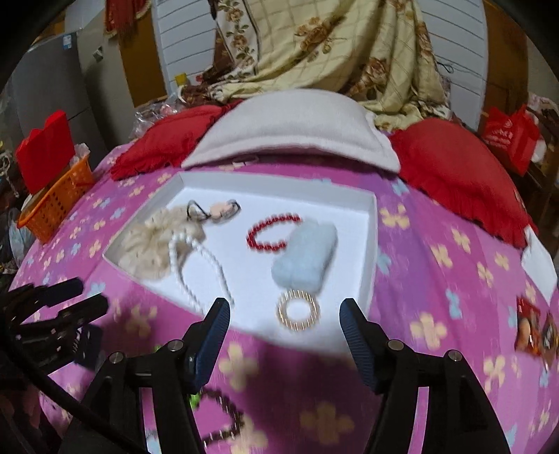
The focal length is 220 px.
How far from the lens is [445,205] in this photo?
281 mm

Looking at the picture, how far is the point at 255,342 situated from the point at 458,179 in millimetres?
399

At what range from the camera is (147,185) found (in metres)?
0.407

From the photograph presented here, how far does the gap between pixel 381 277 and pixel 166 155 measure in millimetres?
526

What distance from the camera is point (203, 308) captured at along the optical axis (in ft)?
0.687

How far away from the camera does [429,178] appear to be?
304 mm

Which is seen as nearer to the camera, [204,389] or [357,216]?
[204,389]

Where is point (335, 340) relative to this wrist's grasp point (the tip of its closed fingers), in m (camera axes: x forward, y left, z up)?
(0.049, -0.048, -0.047)

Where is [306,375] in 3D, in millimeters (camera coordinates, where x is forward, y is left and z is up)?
(161, -21, -109)

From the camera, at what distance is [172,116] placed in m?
0.469

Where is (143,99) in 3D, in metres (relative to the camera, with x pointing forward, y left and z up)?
(0.931, 0.903, 0.971)

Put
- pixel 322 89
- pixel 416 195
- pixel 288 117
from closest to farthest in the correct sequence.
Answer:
1. pixel 416 195
2. pixel 288 117
3. pixel 322 89

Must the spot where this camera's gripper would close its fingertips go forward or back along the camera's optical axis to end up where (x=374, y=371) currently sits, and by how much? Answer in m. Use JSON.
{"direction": "back", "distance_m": 0.064}

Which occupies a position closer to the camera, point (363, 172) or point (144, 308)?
point (144, 308)

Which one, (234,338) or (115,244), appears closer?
(234,338)

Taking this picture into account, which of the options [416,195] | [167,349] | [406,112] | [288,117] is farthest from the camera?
[406,112]

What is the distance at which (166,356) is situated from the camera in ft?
0.214

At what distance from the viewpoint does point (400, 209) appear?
0.901 feet

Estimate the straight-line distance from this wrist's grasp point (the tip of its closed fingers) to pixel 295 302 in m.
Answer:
0.077

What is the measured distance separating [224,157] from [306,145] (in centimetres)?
16.2

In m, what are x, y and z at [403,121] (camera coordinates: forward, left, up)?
(0.646, -0.485, 0.502)

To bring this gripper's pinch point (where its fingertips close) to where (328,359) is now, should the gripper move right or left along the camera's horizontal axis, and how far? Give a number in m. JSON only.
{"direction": "right", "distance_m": 0.040}

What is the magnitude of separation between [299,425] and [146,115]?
107.9cm

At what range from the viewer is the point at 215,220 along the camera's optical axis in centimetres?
29.4

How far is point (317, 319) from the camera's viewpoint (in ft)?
0.622

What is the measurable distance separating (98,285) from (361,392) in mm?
363

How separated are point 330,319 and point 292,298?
43mm
